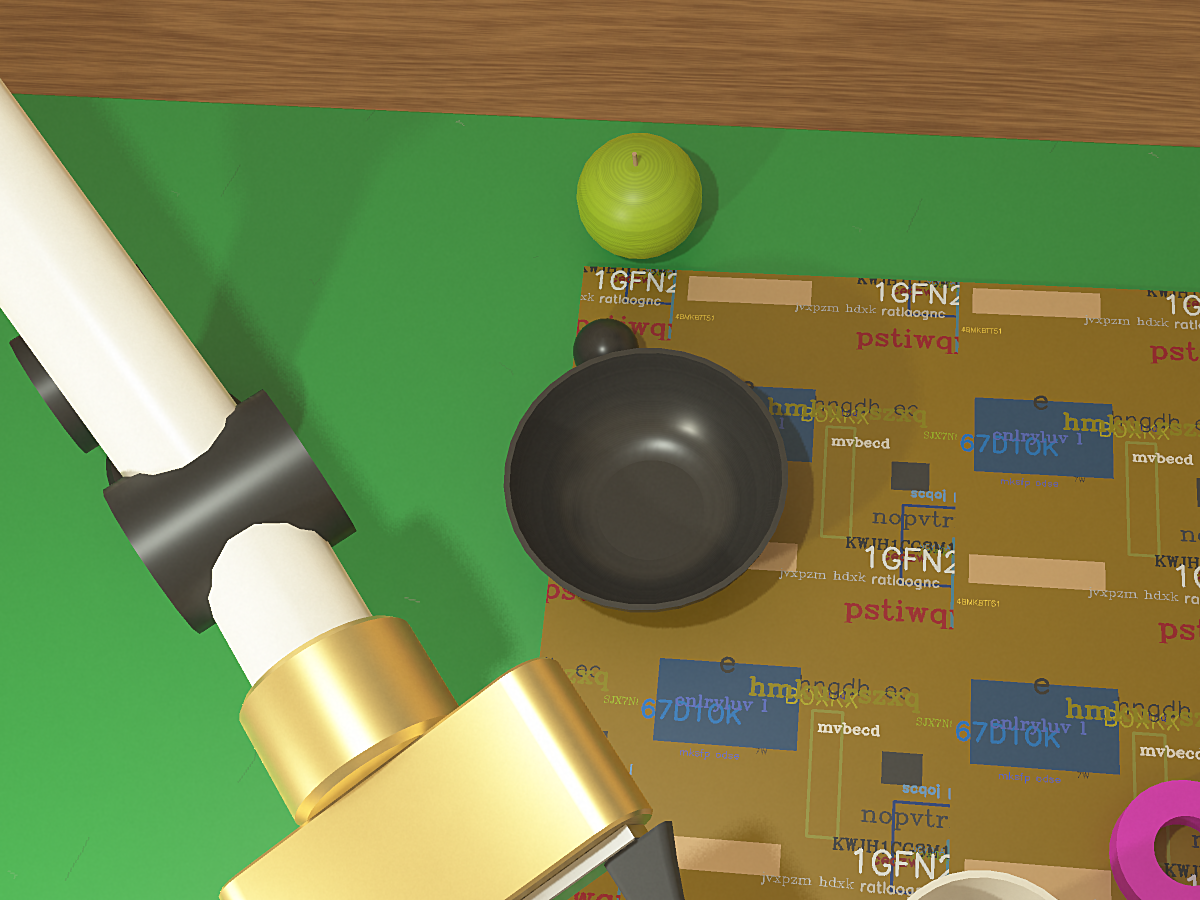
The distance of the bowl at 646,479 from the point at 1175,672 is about 280 mm.
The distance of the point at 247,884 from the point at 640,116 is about 1311 mm.
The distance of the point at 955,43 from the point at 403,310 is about 1004 mm.
